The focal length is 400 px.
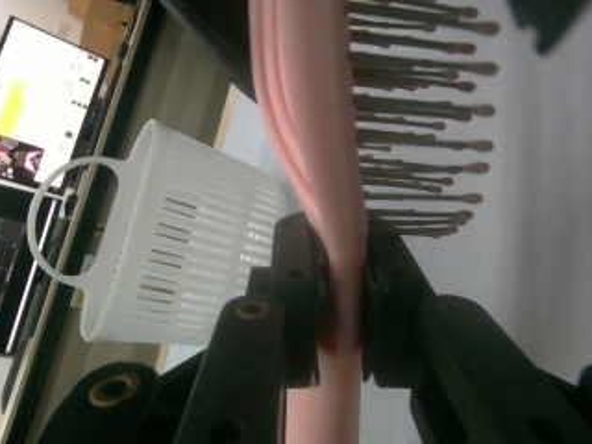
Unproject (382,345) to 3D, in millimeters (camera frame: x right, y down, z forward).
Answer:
(16, 23, 77)

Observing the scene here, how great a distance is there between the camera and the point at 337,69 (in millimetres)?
76

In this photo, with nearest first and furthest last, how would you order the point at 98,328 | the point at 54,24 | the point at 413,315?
1. the point at 413,315
2. the point at 98,328
3. the point at 54,24

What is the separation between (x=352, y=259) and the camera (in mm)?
85

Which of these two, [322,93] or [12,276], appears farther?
[12,276]

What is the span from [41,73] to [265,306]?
1850mm

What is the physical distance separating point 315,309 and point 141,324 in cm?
17.0

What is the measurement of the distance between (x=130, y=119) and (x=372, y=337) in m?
1.465

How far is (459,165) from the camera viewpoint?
0.159 meters

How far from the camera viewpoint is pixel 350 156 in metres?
0.081

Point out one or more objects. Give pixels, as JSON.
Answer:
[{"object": "bristles", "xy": [417, 119]}]

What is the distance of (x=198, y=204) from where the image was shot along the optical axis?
0.724 ft

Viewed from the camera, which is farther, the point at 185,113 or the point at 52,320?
the point at 185,113

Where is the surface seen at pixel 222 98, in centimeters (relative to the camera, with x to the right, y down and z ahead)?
(-28.5, -47.9, 156.0)

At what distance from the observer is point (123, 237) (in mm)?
277

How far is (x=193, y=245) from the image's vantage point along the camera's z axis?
21.6cm

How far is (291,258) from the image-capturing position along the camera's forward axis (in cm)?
8.3

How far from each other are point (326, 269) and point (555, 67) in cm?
11.9
